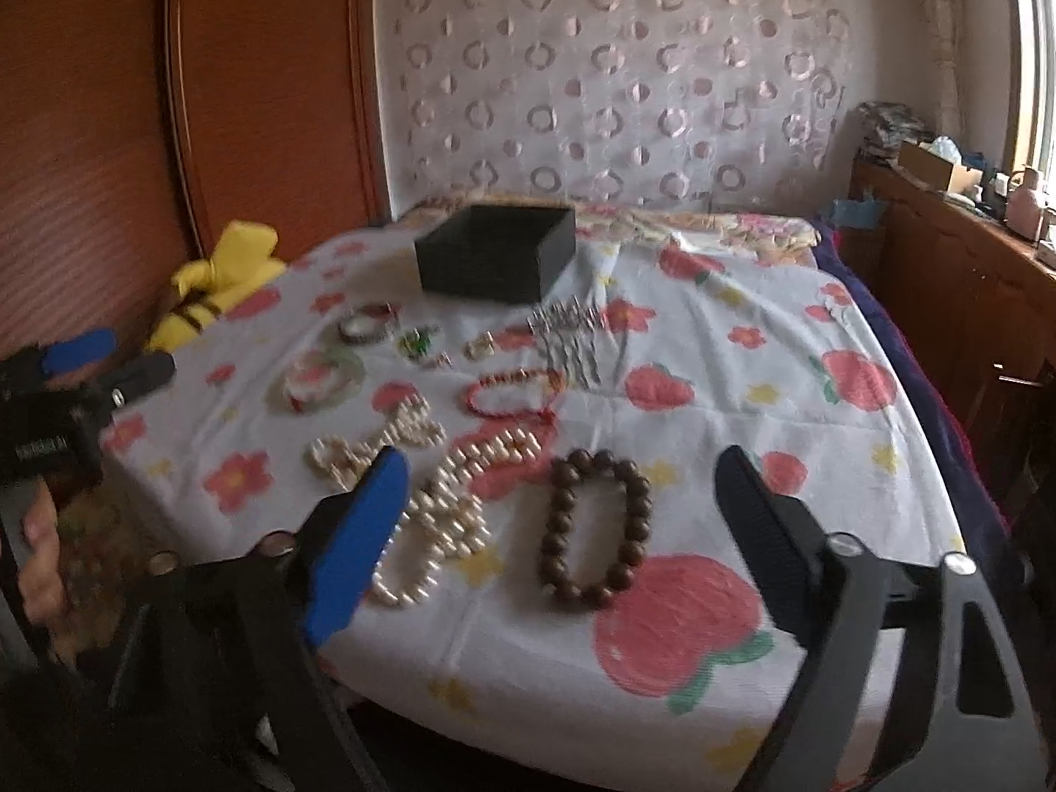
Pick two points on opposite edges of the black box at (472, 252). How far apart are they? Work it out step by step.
True span ≈ 15.7 cm
Endpoints: (416, 251), (572, 256)
Span in the image = √((572 − 416)² + (256 − 251)²) = 156 px
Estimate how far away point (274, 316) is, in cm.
40.6
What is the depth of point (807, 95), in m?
1.674
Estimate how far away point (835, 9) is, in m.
1.407
